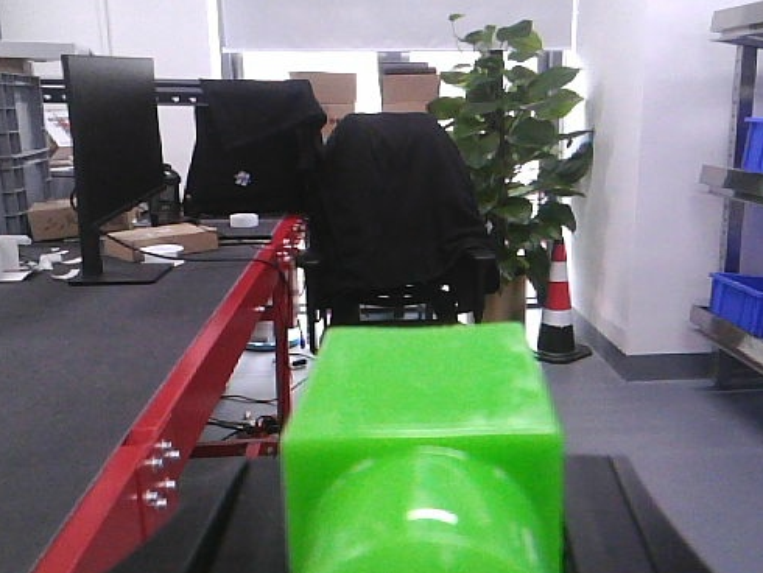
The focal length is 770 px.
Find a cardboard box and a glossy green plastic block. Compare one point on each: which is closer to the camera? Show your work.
Cardboard box: pixel (192, 237), depth ≈ 195.0 cm
Glossy green plastic block: pixel (421, 446), depth ≈ 8.6 cm
Compare the depths: 8.6 < 195.0
Closer: glossy green plastic block
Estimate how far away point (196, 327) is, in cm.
131.7
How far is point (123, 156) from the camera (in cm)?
166.5
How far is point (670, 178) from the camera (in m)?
2.953
